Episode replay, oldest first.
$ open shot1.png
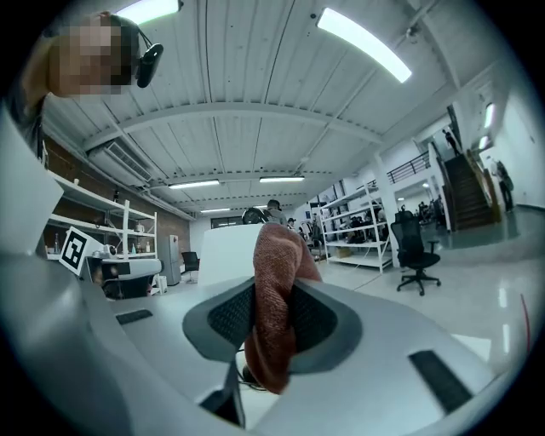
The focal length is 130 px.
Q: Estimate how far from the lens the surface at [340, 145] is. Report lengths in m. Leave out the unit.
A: 2.54
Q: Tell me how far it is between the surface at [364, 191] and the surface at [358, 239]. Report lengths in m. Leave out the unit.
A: 1.24
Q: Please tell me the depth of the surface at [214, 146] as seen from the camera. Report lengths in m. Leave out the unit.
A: 2.19
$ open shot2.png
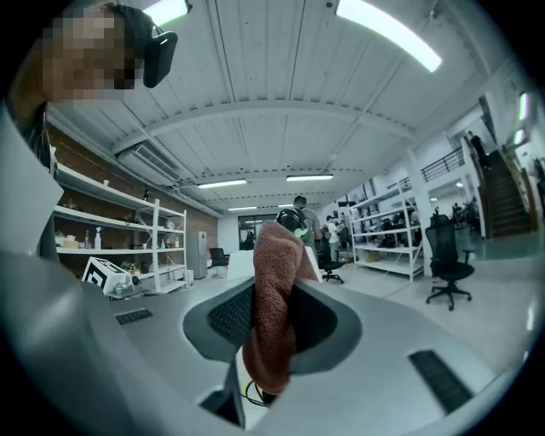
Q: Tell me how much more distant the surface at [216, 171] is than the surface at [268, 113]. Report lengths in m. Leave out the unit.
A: 1.63
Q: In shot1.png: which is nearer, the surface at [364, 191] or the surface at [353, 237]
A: surface at [364, 191]
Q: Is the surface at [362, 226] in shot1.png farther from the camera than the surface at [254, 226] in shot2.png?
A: No.
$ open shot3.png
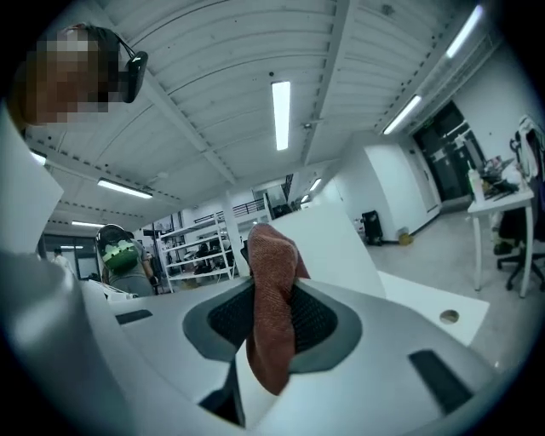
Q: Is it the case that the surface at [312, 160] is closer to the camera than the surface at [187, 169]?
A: No.
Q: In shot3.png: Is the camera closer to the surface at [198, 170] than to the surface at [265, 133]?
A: No.
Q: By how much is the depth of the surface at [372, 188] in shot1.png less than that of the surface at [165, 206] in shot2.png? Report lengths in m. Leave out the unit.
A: 0.63
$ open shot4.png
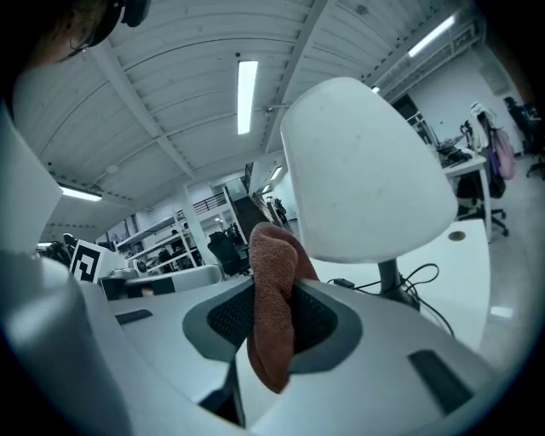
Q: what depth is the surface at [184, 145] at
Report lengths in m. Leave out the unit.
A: 1.98
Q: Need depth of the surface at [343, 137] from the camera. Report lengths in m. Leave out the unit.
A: 0.09
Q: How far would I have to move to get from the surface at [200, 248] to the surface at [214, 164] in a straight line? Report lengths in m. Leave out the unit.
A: 2.09
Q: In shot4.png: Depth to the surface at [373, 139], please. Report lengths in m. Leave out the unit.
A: 0.08
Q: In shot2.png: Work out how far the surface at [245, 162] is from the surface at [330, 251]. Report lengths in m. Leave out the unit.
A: 3.04
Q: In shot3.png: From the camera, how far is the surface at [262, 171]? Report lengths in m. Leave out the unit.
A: 3.48
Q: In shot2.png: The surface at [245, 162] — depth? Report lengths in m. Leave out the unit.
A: 2.84
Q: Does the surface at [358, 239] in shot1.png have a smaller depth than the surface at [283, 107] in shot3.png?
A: No.
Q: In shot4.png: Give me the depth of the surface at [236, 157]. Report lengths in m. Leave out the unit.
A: 3.18
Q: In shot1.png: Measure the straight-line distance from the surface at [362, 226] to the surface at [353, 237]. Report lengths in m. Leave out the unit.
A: 0.69
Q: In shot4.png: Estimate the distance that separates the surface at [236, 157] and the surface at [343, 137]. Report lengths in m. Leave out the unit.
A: 3.56
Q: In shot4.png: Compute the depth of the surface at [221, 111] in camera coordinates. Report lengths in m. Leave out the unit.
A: 1.70
